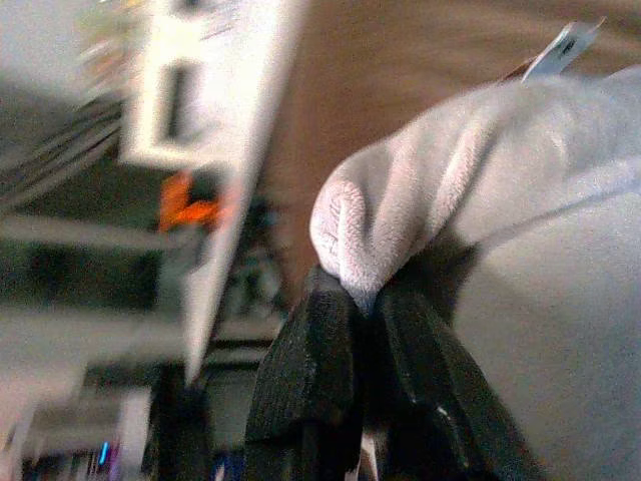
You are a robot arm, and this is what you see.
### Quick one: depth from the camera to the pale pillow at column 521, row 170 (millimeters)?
92 mm.

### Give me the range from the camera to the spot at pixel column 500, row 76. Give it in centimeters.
35 cm.

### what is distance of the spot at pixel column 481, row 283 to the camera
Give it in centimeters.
9 cm.

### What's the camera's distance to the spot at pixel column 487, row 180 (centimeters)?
9 cm.

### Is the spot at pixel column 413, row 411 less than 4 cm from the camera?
No.

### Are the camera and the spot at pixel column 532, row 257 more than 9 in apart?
No.

